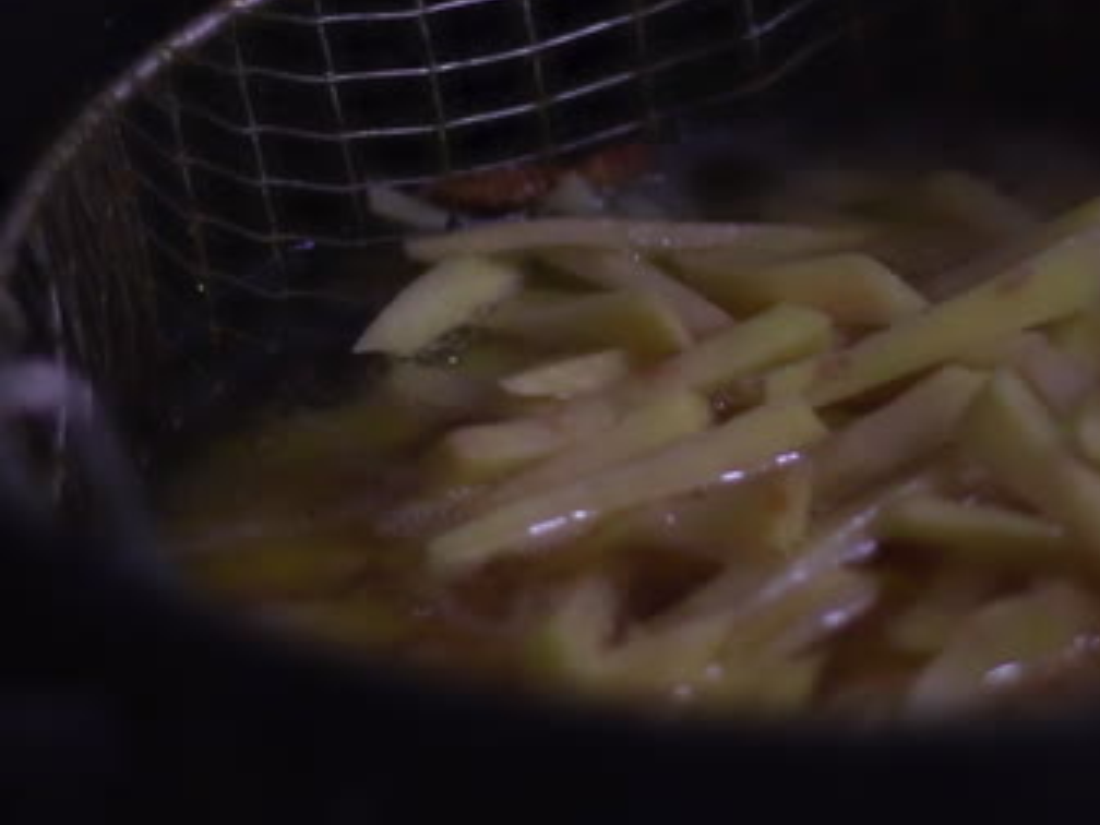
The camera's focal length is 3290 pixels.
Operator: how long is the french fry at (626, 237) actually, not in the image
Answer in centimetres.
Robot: ~8.2 cm
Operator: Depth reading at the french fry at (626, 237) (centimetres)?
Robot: ~58.8 cm
